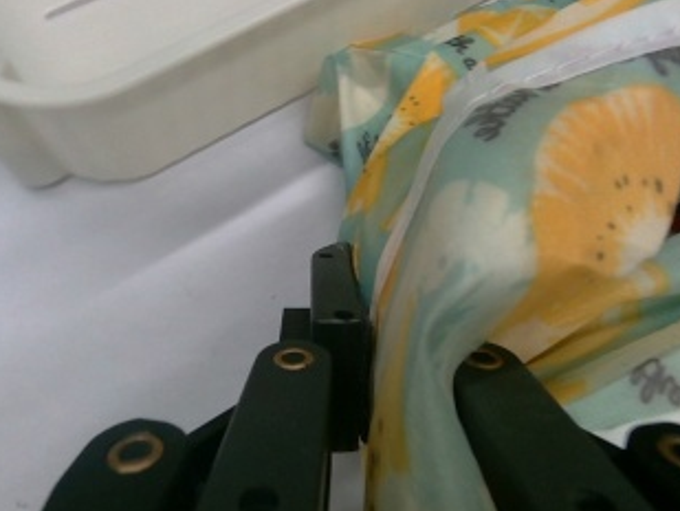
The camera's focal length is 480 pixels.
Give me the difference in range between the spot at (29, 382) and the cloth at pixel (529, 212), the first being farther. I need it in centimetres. 3.7
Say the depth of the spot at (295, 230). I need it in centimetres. 12.4
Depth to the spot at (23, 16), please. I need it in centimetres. 13.8
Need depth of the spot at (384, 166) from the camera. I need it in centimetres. 9.3
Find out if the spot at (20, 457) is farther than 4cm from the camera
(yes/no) Yes
